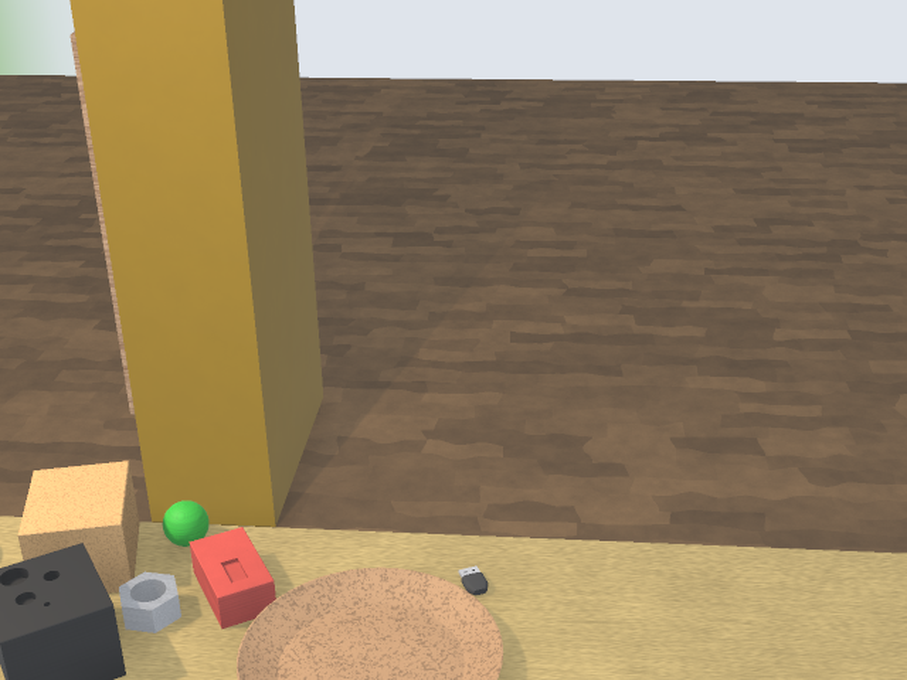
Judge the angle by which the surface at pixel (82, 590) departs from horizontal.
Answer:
around 0°
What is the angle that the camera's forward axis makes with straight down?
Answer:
around 63°
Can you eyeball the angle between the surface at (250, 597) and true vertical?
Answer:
around 1°
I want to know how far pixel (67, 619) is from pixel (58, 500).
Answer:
around 5 in
